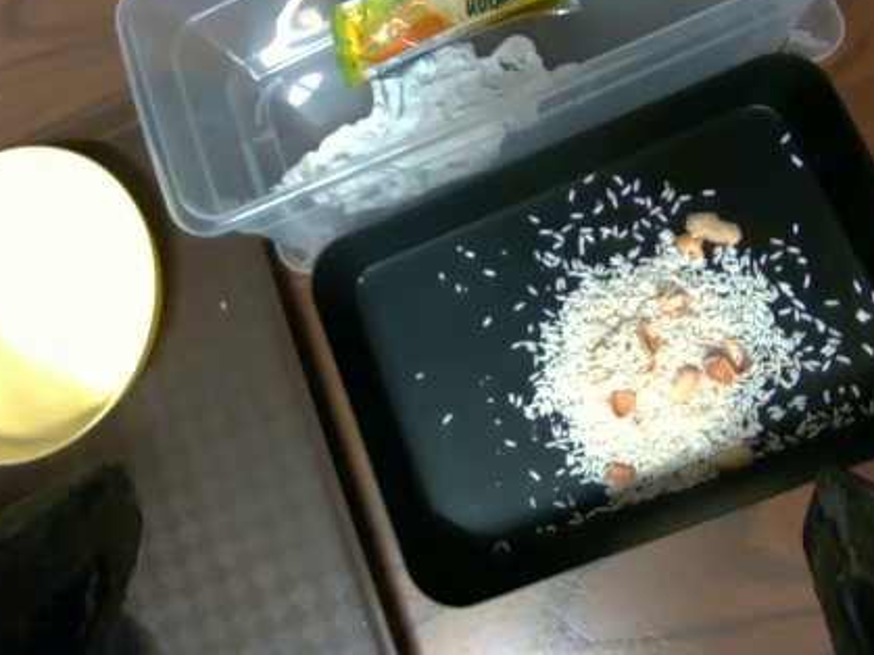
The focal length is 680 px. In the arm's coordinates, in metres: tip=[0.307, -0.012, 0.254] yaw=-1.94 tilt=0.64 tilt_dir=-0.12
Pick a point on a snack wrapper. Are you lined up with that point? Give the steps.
Snack wrapper: at (451, 9)
Going straight down, the gripper lands at: (553, 438)
Gap right in the image ≈ -0.050 m
Gap up in the image ≈ 0.227 m
Image right, in the arm's axes = (cos(yaw), sin(yaw)) = (cos(-1.94), sin(-1.94)) = (-0.361, -0.933)
Image up, in the arm's axes = (-sin(yaw), cos(yaw)) = (0.933, -0.361)
Move = gap right * image right + gap up * image up = -0.050 * (-0.361, -0.933) + 0.227 * (0.933, -0.361) = (0.230, -0.035) m
Goal = tip + move = (0.307, -0.012) + (0.230, -0.035) = (0.537, -0.047) m
Distance to move = sqrt(0.230^2 + (-0.035)^2) = 0.233 m
Lined up (within 0.02 m)? 0.233 >= 0.02, so no
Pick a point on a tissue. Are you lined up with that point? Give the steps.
Tissue: at (397, 113)
Going straight down, the gripper lands at: (553, 438)
Gap right in the image ≈ -0.082 m
Gap up in the image ≈ 0.172 m
Image right, in the arm's axes = (cos(yaw), sin(yaw)) = (cos(-1.94), sin(-1.94)) = (-0.361, -0.933)
Image up, in the arm's axes = (-sin(yaw), cos(yaw)) = (0.933, -0.361)
Move = gap right * image right + gap up * image up = -0.082 * (-0.361, -0.933) + 0.172 * (0.933, -0.361) = (0.190, 0.014) m
Goal = tip + move = (0.307, -0.012) + (0.190, 0.014) = (0.497, 0.002) m
Distance to move = sqrt(0.190^2 + 0.014^2) = 0.191 m
Lined up (within 0.02 m)? 0.191 >= 0.02, so no
